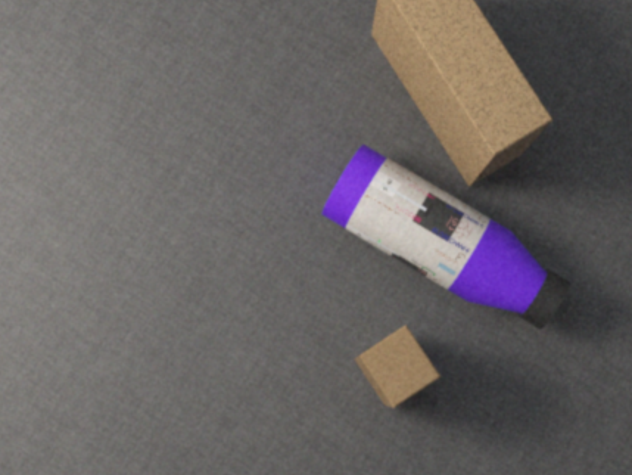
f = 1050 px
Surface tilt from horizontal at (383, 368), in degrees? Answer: Approx. 0°
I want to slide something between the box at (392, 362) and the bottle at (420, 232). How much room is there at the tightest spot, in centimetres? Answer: Approx. 3.2 centimetres
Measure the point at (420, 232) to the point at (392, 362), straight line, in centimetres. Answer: Approx. 7.4 centimetres
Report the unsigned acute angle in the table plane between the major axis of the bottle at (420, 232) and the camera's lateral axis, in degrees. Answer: Approx. 31°
